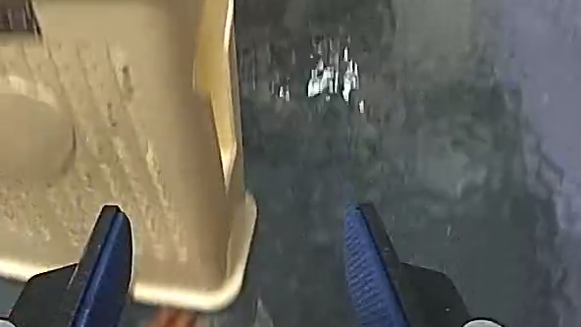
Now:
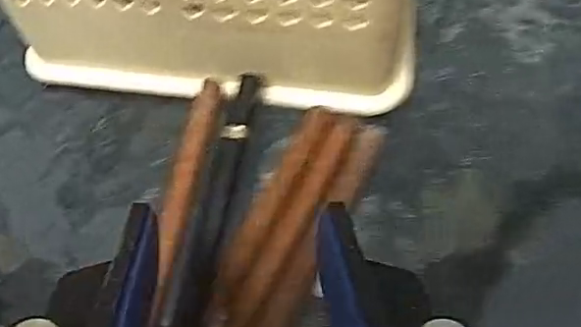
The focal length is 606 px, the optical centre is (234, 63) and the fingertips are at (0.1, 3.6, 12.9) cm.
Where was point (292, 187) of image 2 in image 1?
out of view
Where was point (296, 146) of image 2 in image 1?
out of view
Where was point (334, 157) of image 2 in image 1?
out of view
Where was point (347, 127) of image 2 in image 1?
[187, 321]
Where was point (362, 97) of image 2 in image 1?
[203, 296]
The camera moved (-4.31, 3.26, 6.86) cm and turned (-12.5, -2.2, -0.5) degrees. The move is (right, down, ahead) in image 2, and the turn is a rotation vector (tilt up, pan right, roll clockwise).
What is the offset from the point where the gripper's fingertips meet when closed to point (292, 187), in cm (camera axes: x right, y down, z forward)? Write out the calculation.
Match in image 1: out of view, so can't triangulate
Estimated depth ~ 16.7 cm
Right of the camera = (x - centre x) * depth / focal length = (292 - 234) * 16.7 / 606 = 1.6 cm
Down from the camera = (y - centre y) * depth / focal length = (187 - 63) * 16.7 / 606 = 3.4 cm
Offset = (right, down, depth) - fingertips = (1.6, 3.4, 16.7) - (0.1, 3.6, 12.9) = (1.5, -0.2, 3.8) cm
Is that point where the fingertips would close? no
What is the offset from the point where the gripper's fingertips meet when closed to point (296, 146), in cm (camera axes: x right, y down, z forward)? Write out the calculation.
Match in image 1: out of view, so can't triangulate
Estimated depth ~ 17.5 cm
Right of the camera = (x - centre x) * depth / focal length = (296 - 234) * 17.5 / 606 = 1.8 cm
Down from the camera = (y - centre y) * depth / focal length = (146 - 63) * 17.5 / 606 = 2.4 cm
Offset = (right, down, depth) - fingertips = (1.8, 2.4, 17.5) - (0.1, 3.6, 12.9) = (1.7, -1.2, 4.6) cm
Is that point where the fingertips would close? no
